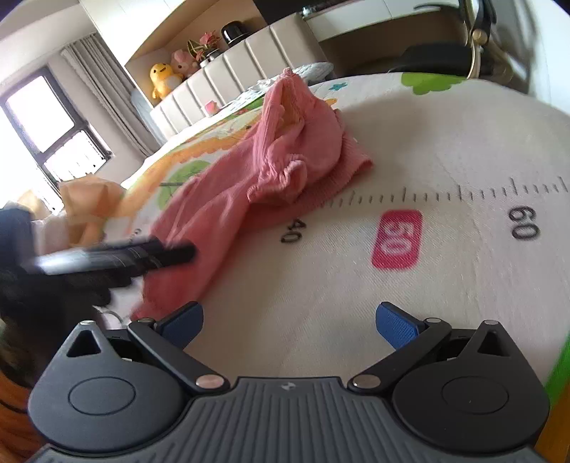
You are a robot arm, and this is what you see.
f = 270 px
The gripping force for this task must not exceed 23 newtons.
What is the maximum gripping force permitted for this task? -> 23 newtons
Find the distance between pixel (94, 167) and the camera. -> About 219.0 cm
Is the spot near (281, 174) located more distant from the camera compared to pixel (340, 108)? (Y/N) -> N
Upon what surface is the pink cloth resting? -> The pink cloth is resting on the pale printed mat.
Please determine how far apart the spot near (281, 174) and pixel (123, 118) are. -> About 300.0 cm
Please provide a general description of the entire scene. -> A black gripper with blue tips is positioned above a pale mat printed with numbers and ruler-like markings, on which a crumpled pink cloth lies. Behind the mat are a cream padded barrier and some soft toys, with a bright window to the left. A blurred dark object occupies the left foreground.
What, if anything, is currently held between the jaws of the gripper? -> Nothing; the jaws are empty.
